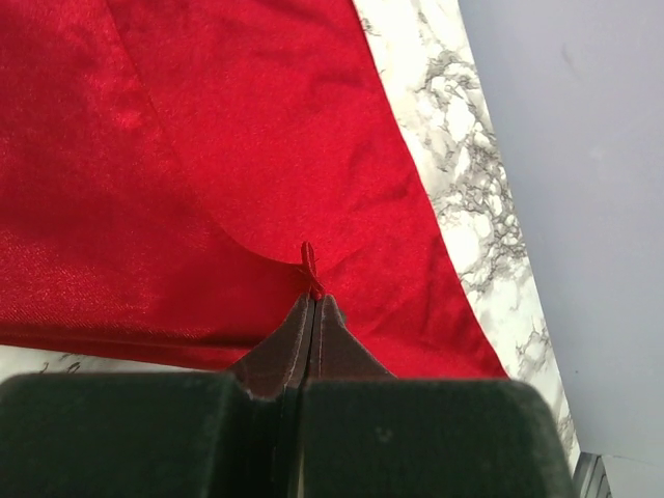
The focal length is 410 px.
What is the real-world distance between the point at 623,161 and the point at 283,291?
15.08 inches

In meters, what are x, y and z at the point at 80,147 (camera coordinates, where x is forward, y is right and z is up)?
(0.154, -0.097, 0.041)

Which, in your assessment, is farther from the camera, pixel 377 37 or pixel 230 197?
pixel 377 37

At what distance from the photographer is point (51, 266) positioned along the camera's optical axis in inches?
5.57

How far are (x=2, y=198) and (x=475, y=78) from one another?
41.8cm

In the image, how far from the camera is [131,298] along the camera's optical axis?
0.16m

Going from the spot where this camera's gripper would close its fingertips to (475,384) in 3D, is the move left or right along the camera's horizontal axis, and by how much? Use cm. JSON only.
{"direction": "right", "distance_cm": 1.8}

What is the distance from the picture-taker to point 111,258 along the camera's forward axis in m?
0.15

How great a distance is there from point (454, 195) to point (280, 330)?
28.8 cm

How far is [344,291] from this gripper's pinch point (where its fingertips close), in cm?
9.6

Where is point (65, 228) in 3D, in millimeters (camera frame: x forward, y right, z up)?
(147, -98, 9)

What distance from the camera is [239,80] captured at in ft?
0.69

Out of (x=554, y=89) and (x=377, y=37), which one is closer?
(x=377, y=37)

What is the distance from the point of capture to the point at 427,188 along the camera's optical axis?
32.9 centimetres

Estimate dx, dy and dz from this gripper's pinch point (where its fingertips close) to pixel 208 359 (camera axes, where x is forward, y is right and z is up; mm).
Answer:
(31, -50, -28)

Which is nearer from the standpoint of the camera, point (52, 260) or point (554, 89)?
point (52, 260)

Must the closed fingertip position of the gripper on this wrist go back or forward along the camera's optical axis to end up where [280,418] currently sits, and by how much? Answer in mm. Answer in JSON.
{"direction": "back", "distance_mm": 98}

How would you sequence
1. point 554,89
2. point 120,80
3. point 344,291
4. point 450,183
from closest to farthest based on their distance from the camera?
point 120,80 → point 344,291 → point 450,183 → point 554,89

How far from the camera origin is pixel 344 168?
259 millimetres

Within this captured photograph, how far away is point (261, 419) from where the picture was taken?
4.5 centimetres

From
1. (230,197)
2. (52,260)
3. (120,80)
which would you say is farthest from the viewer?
(230,197)

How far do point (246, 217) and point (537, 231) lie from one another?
0.38m

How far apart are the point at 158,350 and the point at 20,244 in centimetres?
6.2

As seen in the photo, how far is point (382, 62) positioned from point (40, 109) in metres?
0.23

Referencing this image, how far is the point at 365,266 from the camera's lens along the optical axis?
261 millimetres

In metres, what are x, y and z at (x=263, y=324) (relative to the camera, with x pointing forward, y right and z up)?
(0.197, -0.035, -0.034)

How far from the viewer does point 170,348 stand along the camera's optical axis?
169 millimetres
